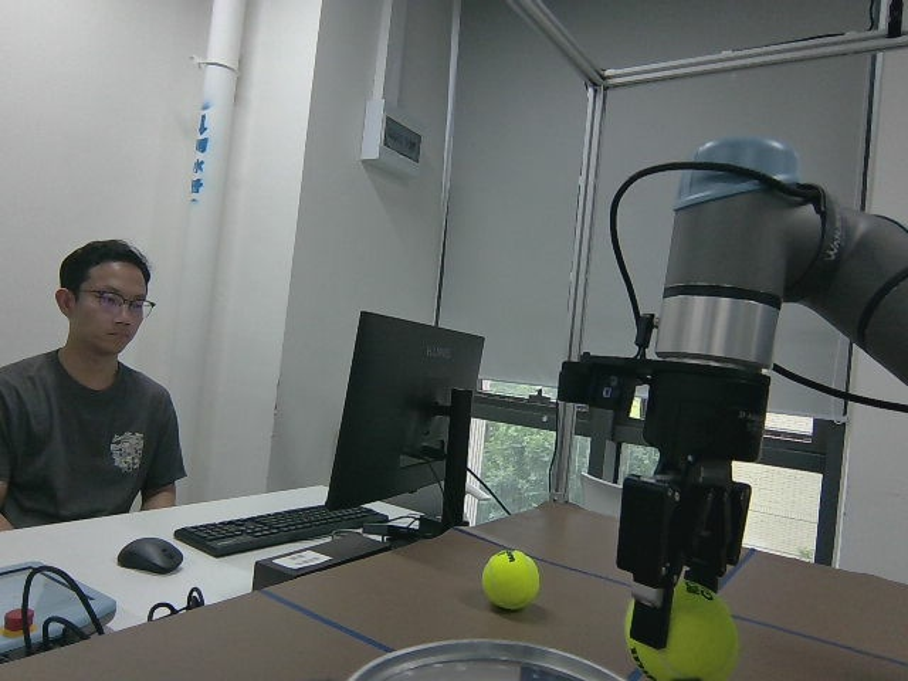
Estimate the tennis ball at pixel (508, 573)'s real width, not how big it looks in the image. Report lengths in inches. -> about 2.6 in
